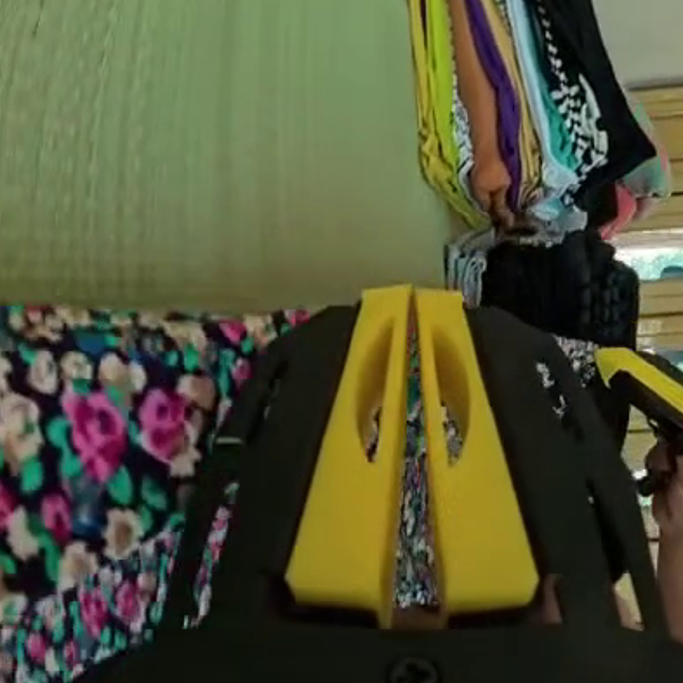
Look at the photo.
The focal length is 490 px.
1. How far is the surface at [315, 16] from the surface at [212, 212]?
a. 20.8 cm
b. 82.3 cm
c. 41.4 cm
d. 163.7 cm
a.
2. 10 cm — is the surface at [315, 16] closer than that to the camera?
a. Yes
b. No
b.
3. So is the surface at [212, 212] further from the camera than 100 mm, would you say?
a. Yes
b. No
a.
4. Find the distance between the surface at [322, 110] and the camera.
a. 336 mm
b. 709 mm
a.
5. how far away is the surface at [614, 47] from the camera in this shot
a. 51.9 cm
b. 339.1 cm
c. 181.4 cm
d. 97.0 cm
d.
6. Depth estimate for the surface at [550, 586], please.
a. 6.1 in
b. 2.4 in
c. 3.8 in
b.
